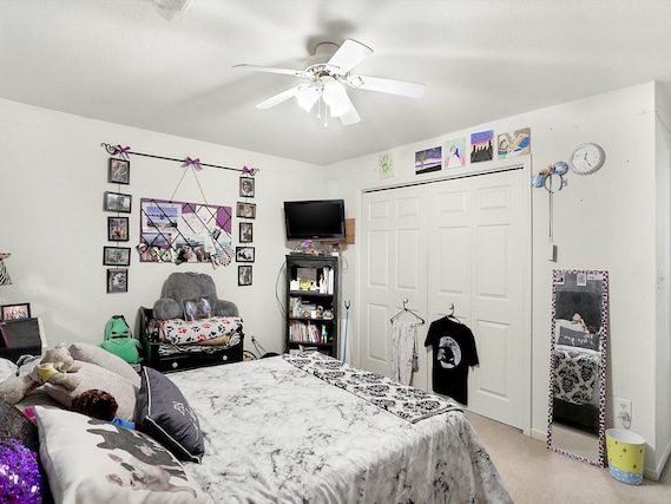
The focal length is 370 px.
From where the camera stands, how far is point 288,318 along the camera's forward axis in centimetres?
434

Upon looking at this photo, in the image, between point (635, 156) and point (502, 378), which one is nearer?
point (635, 156)

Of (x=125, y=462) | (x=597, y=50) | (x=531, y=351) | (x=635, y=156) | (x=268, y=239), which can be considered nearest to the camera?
(x=125, y=462)

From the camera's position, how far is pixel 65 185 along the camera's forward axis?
3.17m

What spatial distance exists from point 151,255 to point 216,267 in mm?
644

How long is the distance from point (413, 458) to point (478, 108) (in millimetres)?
2534

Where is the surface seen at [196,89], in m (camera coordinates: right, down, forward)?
(-0.98, -1.15, 2.66)

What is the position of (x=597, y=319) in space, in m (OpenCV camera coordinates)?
(1.84, 0.47, 2.61)

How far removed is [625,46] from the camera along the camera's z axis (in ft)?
6.65

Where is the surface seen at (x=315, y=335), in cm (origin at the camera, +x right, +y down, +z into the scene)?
(-23, 97, 436)

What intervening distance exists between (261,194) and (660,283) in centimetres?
369

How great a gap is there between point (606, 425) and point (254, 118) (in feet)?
11.6

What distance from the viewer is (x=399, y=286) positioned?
4022 mm

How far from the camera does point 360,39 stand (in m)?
2.00

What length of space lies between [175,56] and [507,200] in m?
2.69

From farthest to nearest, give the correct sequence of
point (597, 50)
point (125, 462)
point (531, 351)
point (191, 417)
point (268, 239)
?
1. point (268, 239)
2. point (531, 351)
3. point (597, 50)
4. point (191, 417)
5. point (125, 462)

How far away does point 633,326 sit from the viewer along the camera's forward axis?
2496 mm

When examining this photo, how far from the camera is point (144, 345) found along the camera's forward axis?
11.3 feet

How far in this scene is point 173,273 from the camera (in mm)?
3708

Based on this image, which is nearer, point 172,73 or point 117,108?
point 172,73

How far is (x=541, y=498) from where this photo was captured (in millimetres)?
2176

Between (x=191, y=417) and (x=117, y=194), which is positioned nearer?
(x=191, y=417)

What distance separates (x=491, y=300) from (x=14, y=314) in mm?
3824
